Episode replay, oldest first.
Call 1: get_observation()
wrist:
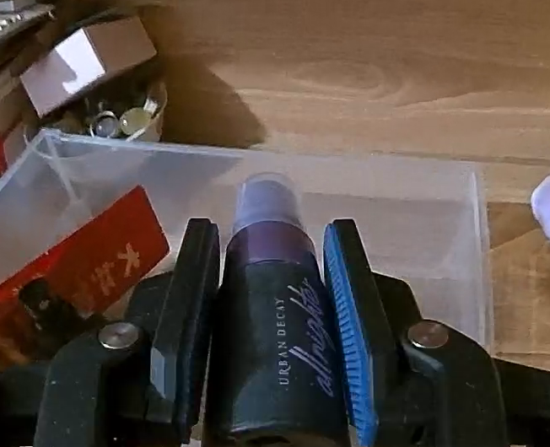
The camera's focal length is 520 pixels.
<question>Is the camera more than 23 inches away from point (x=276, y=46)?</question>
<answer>No</answer>
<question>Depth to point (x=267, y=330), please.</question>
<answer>Point (x=267, y=330) has a depth from the camera of 3.7 inches.</answer>
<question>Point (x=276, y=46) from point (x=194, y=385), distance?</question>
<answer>In the real scene, point (x=276, y=46) and point (x=194, y=385) are separated by 11.8 inches, point to point.</answer>
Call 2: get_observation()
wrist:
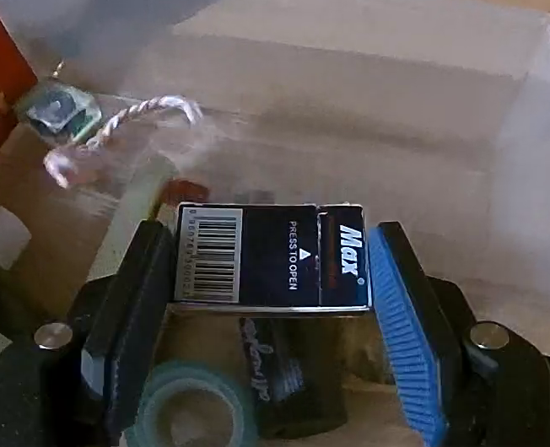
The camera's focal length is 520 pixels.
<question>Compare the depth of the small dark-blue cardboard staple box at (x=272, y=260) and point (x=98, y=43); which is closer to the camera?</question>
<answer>When the small dark-blue cardboard staple box at (x=272, y=260) and point (x=98, y=43) are compared by distance to the camera, the closer is the small dark-blue cardboard staple box at (x=272, y=260).</answer>
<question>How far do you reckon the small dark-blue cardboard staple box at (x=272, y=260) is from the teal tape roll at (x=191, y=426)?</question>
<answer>The small dark-blue cardboard staple box at (x=272, y=260) and the teal tape roll at (x=191, y=426) sit about 2.6 inches from each other.</answer>
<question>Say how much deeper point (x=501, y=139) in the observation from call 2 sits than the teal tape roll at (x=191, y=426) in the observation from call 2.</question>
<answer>From the viewpoint, point (x=501, y=139) in the observation from call 2 is farther than the teal tape roll at (x=191, y=426) in the observation from call 2 by approximately 1.7 inches.</answer>
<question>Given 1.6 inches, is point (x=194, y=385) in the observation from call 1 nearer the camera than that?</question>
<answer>No</answer>
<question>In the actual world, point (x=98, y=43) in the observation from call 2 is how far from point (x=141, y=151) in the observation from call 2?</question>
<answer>Point (x=98, y=43) in the observation from call 2 and point (x=141, y=151) in the observation from call 2 sit about 2.0 inches from each other.</answer>
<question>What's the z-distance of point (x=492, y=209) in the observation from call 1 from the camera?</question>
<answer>Point (x=492, y=209) in the observation from call 1 appears at a camera distance of 12.9 inches.</answer>
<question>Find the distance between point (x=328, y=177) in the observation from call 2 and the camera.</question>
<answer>Point (x=328, y=177) in the observation from call 2 is at a depth of 8.3 inches.</answer>
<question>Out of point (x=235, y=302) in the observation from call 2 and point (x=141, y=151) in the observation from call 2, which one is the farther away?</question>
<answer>When point (x=235, y=302) in the observation from call 2 and point (x=141, y=151) in the observation from call 2 are compared by camera distance, the farther is point (x=141, y=151) in the observation from call 2.</answer>
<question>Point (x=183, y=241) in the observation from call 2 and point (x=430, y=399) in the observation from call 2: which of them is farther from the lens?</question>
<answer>When point (x=183, y=241) in the observation from call 2 and point (x=430, y=399) in the observation from call 2 are compared by camera distance, the farther is point (x=183, y=241) in the observation from call 2.</answer>
